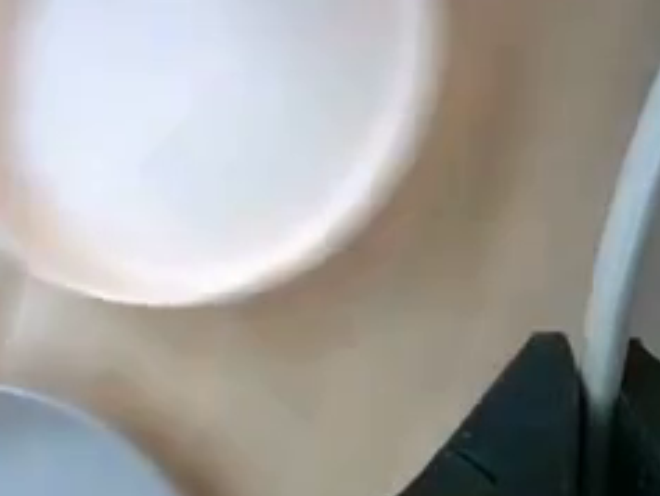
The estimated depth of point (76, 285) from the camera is 33.5 centimeters.
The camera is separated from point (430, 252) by 31.1 centimeters.
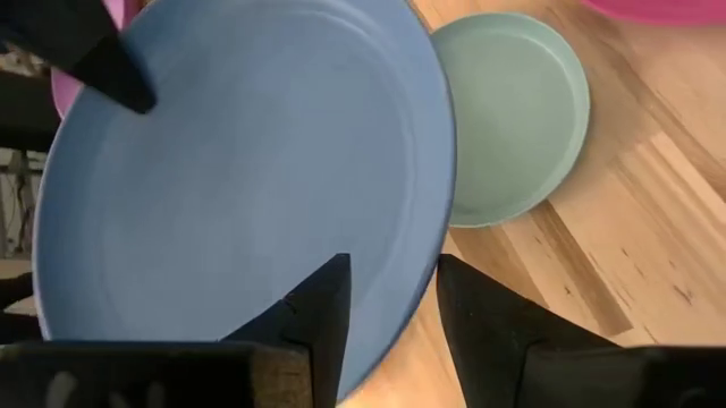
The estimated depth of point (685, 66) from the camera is 25.3 centimeters.
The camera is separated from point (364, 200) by 14.3 centimeters.
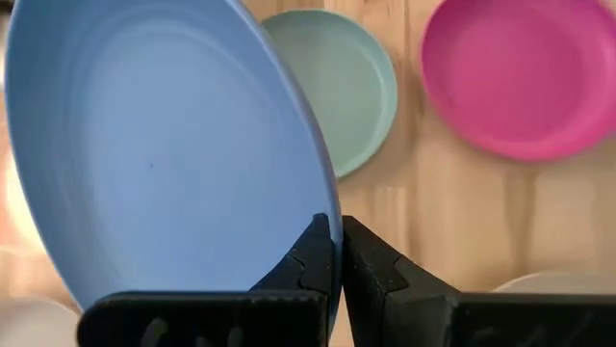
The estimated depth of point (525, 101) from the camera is 31.3 centimeters.
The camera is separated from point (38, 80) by 16.0 centimeters.
